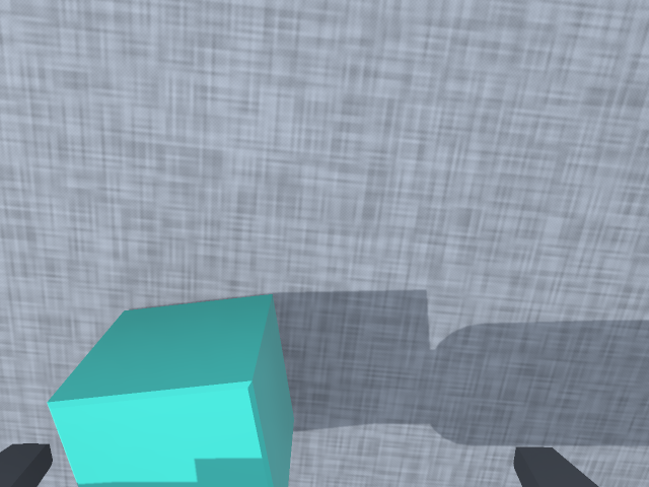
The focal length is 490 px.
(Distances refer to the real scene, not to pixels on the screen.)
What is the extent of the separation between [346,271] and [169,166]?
48mm

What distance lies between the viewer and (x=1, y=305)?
0.406 ft

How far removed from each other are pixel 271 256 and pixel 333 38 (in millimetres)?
51

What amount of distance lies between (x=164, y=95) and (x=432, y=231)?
69 millimetres

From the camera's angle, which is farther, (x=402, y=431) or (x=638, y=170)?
(x=402, y=431)

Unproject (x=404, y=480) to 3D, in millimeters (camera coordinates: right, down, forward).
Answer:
(23, 69, 142)

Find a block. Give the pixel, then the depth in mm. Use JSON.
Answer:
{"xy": [181, 400], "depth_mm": 88}

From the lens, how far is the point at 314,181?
0.371 ft

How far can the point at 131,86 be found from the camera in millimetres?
106

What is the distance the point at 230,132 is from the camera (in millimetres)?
110

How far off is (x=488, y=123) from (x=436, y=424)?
0.082 m

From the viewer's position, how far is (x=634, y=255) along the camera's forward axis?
11.9 centimetres

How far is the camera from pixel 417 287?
12.2cm

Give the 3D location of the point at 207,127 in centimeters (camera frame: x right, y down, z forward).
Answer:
(-2.6, -2.6, 10.9)

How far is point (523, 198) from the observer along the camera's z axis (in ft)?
0.376

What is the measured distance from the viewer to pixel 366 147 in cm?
11.1

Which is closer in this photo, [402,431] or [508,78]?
[508,78]
